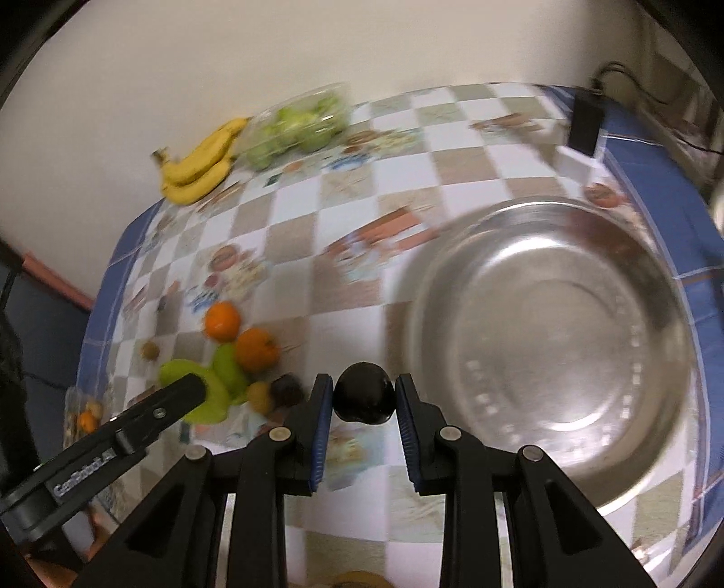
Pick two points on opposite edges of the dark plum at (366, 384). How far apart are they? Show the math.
True size ≈ 2.7 cm
Endpoints: (361, 423), (369, 362)
Size in the image = √((369 − 361)² + (423 − 362)²) = 62 px
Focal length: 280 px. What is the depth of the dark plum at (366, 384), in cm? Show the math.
Depth = focal length × true size ÷ size in the image = 280 × 2.7 ÷ 62 = 12.2 cm
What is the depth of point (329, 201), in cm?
28.8
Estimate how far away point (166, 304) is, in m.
0.33
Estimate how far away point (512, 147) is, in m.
0.24
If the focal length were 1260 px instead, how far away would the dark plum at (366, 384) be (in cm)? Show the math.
Depth = focal length × true size ÷ size in the image = 1260 × 2.7 ÷ 62 = 54.9 cm
